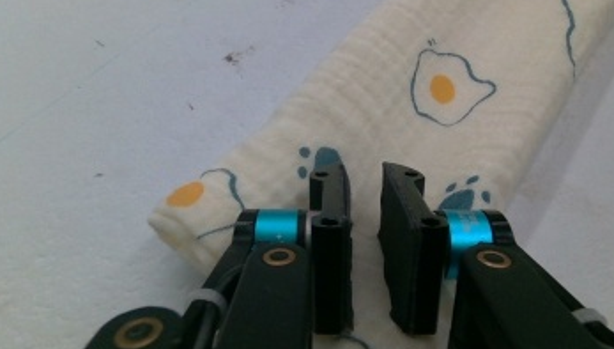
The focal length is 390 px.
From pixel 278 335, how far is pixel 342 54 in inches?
4.07

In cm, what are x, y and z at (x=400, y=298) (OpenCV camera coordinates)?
(2.0, 2.7, 8.1)

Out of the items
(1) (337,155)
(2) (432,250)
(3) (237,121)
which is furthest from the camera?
(3) (237,121)

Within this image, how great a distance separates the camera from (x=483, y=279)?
6.1 cm

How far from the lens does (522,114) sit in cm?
11.9

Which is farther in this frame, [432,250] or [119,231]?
[119,231]

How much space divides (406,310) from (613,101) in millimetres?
124

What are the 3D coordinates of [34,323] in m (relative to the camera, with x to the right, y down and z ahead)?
(-0.075, 0.041, 0.109)

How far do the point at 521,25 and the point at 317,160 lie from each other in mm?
115

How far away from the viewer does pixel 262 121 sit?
14.1 centimetres

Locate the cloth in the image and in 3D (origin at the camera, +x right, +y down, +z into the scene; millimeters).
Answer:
(445,80), at (50, -34, 138)

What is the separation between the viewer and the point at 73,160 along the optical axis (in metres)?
0.137

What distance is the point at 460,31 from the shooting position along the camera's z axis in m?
0.155

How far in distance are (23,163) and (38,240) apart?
32mm

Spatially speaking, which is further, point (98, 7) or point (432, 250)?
point (98, 7)

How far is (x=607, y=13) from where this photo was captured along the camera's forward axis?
0.154 m

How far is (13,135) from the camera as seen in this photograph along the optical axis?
14.4 centimetres

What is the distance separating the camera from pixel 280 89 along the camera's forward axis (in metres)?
0.148
